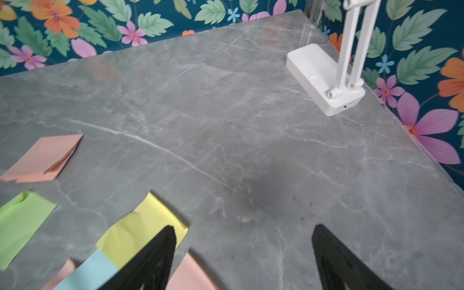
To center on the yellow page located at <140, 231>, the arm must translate left.
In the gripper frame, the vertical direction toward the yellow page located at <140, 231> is down.
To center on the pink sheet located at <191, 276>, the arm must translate left.
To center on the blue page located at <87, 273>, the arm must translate left.
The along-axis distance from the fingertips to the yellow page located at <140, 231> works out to 6.8 cm.
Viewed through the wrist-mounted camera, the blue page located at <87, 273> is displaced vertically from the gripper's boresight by 12.1 cm down.
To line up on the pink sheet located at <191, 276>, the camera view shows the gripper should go down.
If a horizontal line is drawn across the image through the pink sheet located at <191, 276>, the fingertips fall above it.
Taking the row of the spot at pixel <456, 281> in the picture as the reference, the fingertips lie above it.
